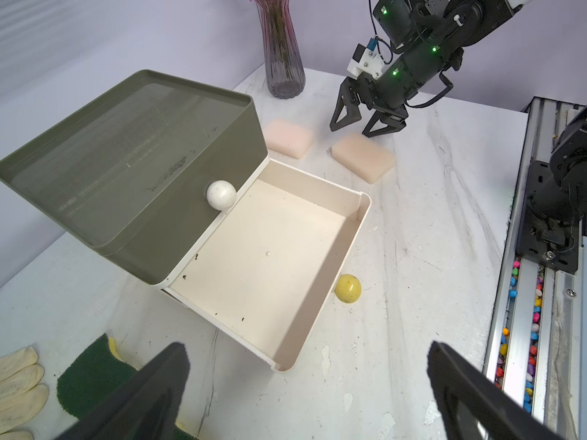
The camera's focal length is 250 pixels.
Between point (116, 244) and point (87, 392), the one more in the foreground is point (116, 244).
The distance between the lens and point (436, 361) is 89 mm.
From the lens, point (312, 407) is about 299 mm away.
Point (344, 316) appears at a camera distance of 345 mm.
The depth at point (228, 357) is 345 mm.
The segment joining point (87, 392) and point (436, 361) has a length of 418 mm.
The range from the camera to point (581, 127) is 261 mm.
distance from point (344, 316) to point (116, 244) is roughly 275 mm
